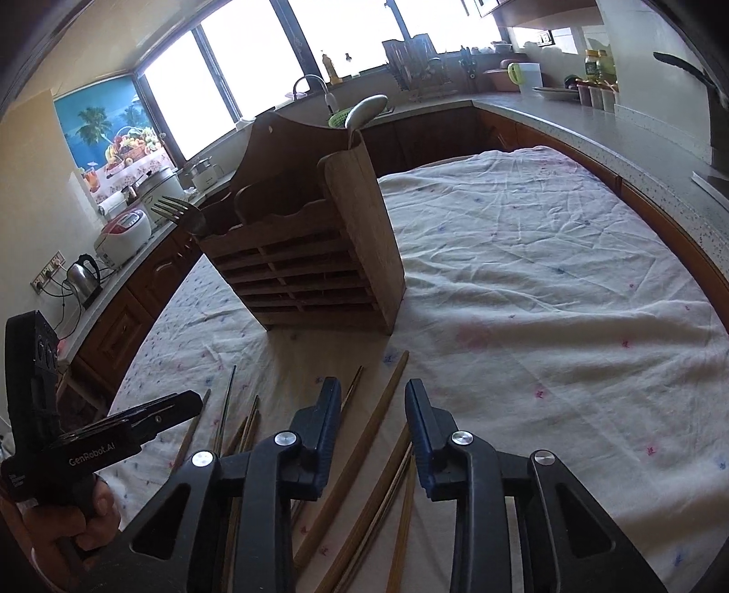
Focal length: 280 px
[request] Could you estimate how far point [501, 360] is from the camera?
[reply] 17.1 cm
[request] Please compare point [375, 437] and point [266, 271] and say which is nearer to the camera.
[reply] point [375, 437]
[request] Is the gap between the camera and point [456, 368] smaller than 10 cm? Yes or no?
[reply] no
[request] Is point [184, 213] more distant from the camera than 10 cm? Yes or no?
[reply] yes
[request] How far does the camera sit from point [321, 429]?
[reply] 8.7 cm
